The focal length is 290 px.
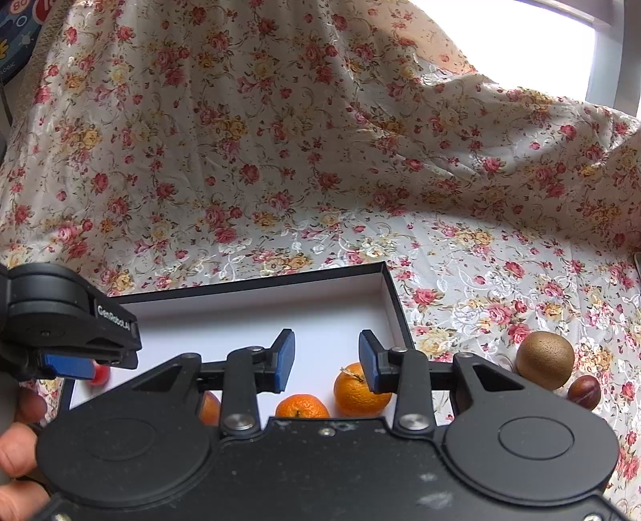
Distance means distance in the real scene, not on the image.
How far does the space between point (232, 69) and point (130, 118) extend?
0.144 m

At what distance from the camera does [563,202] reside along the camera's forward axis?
314 mm

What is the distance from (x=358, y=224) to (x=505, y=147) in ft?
0.731

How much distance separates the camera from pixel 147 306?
0.260 metres

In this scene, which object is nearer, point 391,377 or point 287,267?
point 391,377

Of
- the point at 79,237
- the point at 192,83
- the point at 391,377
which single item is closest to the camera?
the point at 391,377

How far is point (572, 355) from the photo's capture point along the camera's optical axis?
0.176 m

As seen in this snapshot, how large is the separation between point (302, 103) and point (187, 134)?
0.151m

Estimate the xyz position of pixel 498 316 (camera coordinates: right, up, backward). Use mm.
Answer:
(165, -53, -255)

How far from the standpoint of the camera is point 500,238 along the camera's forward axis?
33.2 cm

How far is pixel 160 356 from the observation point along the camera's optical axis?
0.246 m

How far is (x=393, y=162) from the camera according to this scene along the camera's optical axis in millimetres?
356

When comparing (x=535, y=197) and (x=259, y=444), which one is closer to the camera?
(x=259, y=444)

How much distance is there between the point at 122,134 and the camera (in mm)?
282

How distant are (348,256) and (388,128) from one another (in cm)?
17.2

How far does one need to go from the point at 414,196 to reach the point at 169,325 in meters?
0.341

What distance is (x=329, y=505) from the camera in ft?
0.118

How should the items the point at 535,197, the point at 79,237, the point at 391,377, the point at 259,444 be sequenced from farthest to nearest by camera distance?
the point at 535,197 → the point at 79,237 → the point at 391,377 → the point at 259,444

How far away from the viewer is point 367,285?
26.7cm

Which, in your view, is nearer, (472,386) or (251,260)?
(472,386)

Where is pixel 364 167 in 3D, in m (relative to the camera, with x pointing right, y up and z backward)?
(0.047, 0.125, -0.378)

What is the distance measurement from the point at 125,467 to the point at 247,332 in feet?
0.761

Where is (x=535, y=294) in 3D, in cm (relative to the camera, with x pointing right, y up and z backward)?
(22.4, -3.5, -26.7)
